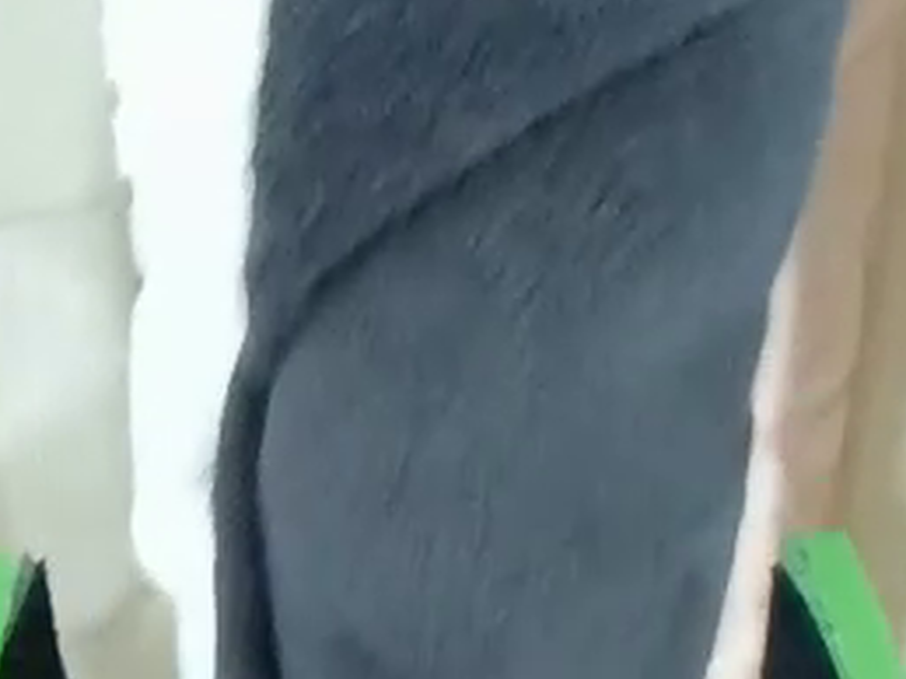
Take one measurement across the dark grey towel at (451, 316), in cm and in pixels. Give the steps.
Physical span ≈ 6.7 cm
Opposite edges: (246, 286), (758, 361)
Span in pixels = sqrt((758 - 246)^2 + (361 - 286)^2) = 517 px
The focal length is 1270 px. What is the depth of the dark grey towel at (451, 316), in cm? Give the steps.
Depth = focal length * physical span / span in pixels = 1270 * 6.7 / 517 = 16.5 cm
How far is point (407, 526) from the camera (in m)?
0.159
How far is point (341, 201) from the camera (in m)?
0.153
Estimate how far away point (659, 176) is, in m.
0.147
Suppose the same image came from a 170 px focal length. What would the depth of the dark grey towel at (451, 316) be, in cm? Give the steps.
Depth = focal length * physical span / span in pixels = 170 * 6.7 / 517 = 2.2 cm
